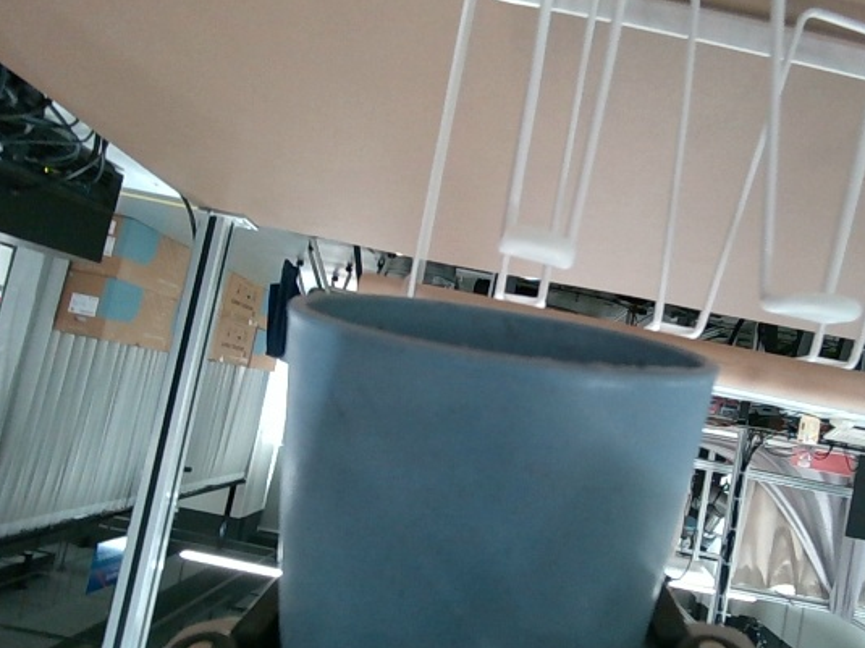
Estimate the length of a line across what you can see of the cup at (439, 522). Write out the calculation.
Real span ≈ 6.2 cm
Edges: (281, 516), (672, 532)
Span in the image = sqrt((672 - 281)^2 + (532 - 516)^2) = 391 px
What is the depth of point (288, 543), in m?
0.10
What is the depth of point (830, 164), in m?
0.41
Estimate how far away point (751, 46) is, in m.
0.30
